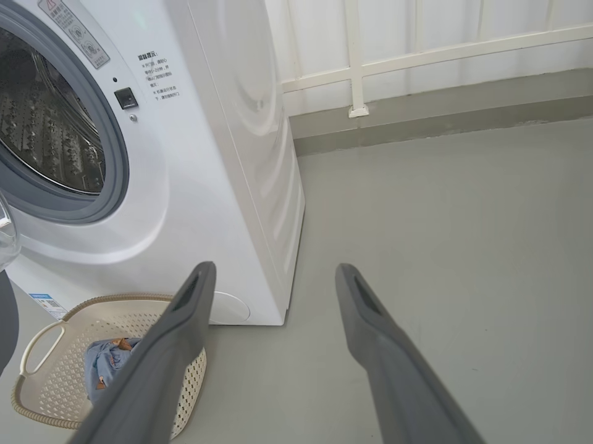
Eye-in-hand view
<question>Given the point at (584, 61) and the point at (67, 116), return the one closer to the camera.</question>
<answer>the point at (67, 116)</answer>
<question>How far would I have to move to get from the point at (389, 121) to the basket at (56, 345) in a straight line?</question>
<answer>107.9 cm</answer>
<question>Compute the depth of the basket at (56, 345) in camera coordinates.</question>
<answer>50.2 cm</answer>
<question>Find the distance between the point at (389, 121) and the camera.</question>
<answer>105.6 cm</answer>
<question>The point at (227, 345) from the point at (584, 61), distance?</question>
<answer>142.3 cm</answer>
